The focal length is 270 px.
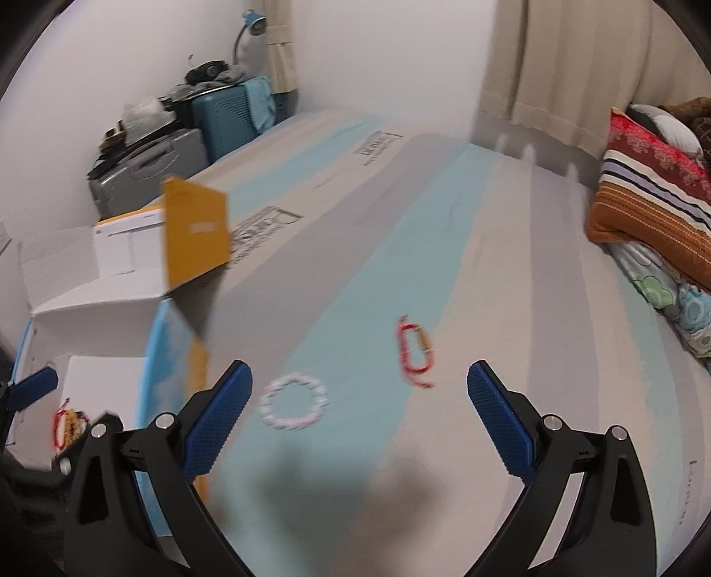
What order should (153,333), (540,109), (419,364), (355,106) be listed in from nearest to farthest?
1. (153,333)
2. (419,364)
3. (540,109)
4. (355,106)

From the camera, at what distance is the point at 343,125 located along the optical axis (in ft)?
3.04

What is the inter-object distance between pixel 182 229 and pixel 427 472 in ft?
1.22

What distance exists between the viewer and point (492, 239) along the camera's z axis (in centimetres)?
52.1

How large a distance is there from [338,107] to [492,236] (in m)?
0.93

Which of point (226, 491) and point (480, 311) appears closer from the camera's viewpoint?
point (226, 491)

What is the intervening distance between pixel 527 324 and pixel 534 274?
0.14 m

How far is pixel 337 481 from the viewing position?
0.736ft

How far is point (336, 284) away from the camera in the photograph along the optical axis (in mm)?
417

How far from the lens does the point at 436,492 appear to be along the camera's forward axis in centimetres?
21.3

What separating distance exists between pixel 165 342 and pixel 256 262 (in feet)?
0.84

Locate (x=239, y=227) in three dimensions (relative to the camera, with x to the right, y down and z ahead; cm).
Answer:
(-23.9, -12.5, 51.9)

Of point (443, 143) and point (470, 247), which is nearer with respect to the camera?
point (470, 247)

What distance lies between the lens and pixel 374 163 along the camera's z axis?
75.5 cm

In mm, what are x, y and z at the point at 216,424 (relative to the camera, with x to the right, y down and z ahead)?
(-48, 46, 76)

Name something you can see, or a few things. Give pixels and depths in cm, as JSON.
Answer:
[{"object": "striped bed cover", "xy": [510, 276], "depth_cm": 44.9}]

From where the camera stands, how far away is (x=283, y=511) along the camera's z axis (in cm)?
19.9

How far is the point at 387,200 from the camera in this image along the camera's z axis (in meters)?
0.61
